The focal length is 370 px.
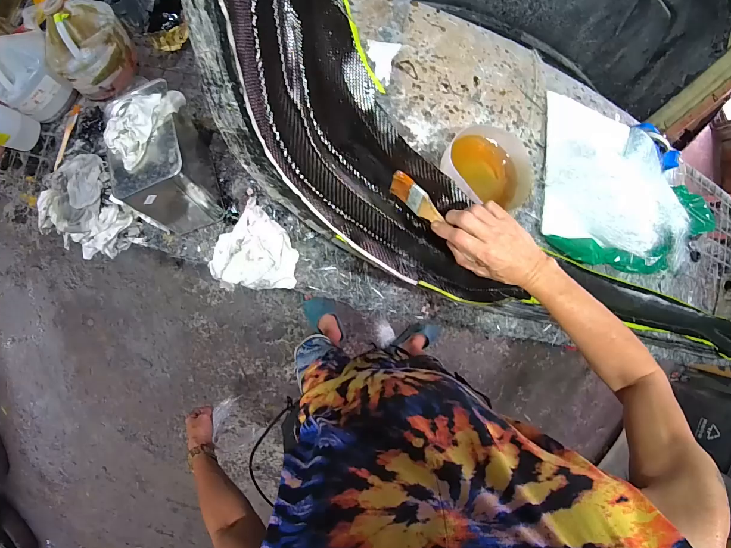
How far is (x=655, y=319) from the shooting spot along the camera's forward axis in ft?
2.340

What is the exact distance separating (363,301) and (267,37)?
49.1 cm

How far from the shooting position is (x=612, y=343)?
37.3 cm

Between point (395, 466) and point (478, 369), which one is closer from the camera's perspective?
point (395, 466)

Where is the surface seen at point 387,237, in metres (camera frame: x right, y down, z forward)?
(0.031, -0.051, 0.514)

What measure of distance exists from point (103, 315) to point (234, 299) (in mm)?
662

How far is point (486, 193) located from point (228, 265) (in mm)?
509

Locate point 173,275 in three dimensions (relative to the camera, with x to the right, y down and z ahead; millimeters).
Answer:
(-777, 16, 1338)

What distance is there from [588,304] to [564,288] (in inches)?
1.51

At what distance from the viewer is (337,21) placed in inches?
12.40

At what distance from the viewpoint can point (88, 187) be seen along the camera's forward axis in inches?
19.74

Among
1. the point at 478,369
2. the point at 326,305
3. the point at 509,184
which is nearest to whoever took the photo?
the point at 509,184

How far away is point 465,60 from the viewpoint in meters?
0.688

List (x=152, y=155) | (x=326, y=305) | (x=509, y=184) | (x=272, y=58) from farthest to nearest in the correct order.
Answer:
(x=326, y=305)
(x=509, y=184)
(x=152, y=155)
(x=272, y=58)

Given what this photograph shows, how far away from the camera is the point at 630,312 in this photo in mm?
712

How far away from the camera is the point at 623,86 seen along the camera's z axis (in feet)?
4.183

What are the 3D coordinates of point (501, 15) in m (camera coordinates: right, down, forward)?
(0.562, -1.071, 1.168)

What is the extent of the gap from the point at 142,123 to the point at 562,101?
0.864 meters

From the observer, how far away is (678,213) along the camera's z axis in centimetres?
72.6

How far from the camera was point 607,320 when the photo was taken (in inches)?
15.08

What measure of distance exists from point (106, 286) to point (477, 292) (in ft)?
4.861

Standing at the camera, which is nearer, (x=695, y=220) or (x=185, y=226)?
(x=185, y=226)

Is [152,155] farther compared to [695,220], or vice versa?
[695,220]
